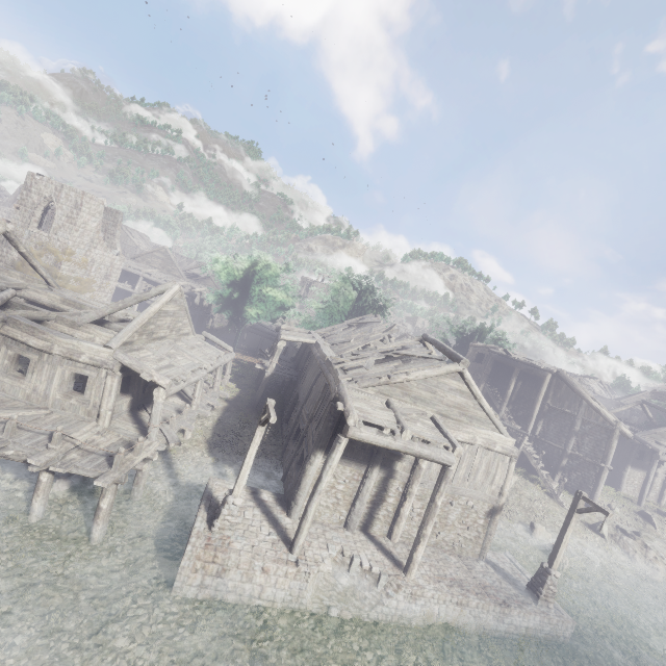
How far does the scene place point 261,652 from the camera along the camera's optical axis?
31.3ft

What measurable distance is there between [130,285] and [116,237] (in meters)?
10.5

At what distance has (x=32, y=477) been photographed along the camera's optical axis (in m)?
12.6

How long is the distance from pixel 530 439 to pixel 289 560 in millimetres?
25111

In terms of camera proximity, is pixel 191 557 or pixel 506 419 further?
pixel 506 419

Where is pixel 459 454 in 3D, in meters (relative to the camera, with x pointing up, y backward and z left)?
(-4.64, -12.75, -4.84)

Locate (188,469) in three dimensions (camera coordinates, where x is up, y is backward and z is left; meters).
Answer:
(-6.65, -16.17, 7.00)

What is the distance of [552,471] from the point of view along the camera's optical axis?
2705 cm

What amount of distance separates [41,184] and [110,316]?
1727 cm

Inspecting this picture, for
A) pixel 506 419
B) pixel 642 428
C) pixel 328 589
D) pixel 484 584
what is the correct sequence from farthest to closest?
pixel 642 428, pixel 506 419, pixel 484 584, pixel 328 589

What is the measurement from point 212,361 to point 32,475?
29.6ft

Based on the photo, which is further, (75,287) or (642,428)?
(642,428)

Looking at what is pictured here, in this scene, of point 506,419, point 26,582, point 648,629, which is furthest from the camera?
point 506,419

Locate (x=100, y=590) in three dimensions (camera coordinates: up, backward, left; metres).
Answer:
(-7.58, -9.80, 6.84)

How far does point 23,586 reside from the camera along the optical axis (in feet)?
30.3

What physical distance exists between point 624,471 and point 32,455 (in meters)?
42.5

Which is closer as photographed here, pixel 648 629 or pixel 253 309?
pixel 648 629

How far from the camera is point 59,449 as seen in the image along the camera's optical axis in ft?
37.3

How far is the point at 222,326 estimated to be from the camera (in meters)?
51.2

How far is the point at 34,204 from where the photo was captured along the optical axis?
27.3 m

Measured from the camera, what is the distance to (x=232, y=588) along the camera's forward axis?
10.8 meters

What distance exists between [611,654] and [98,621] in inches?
763

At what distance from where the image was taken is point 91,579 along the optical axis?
32.9 feet
